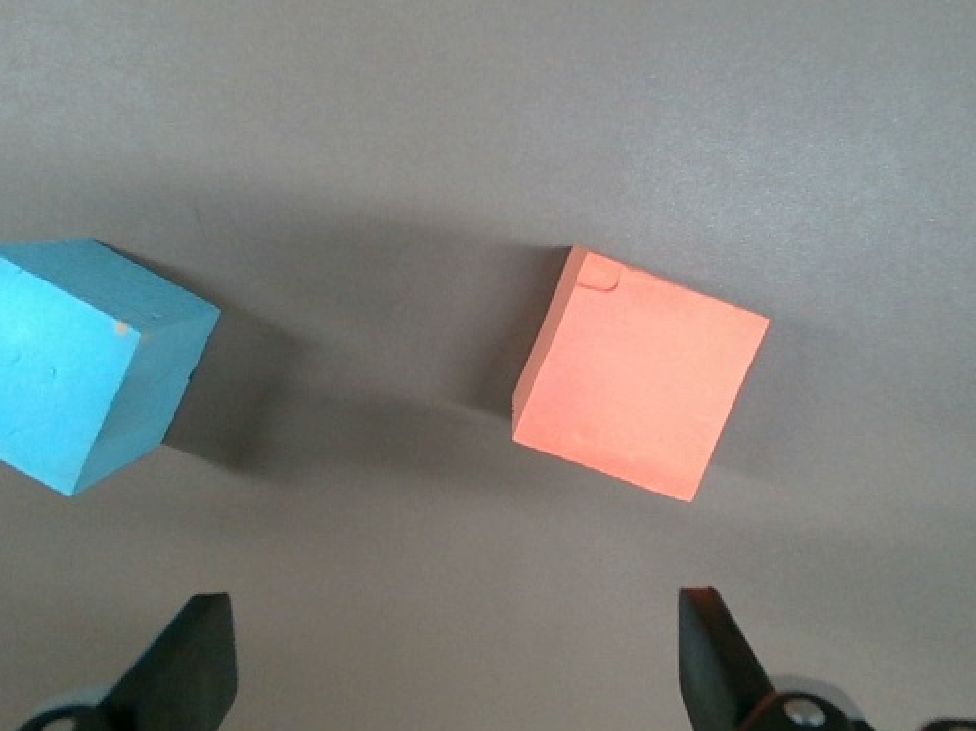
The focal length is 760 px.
### Camera view: the orange cube seen at x=642, y=378 left or right of the gripper?
[A] left [B] right
[B] right

### In your own frame, how far and which ways do you need to move to touch the blue cube seen at x=61, y=362?
[A] left: 128 mm, down: 39 mm, forward: 78 mm [B] left: 128 mm, up: 39 mm, forward: 78 mm [C] right: 128 mm, up: 39 mm, forward: 78 mm [D] right: 128 mm, down: 39 mm, forward: 78 mm
[B] left: 128 mm, up: 39 mm, forward: 78 mm

### Tell me the along-axis distance from the gripper's tips to the orange cube seen at x=642, y=378.
[A] 44 mm [B] 67 mm
[B] 67 mm

### Robot, how far up or down in your own frame do you need to shift to line up with the orange cube seen at x=642, y=378?
[A] down: 36 mm [B] up: 36 mm
[B] up: 36 mm

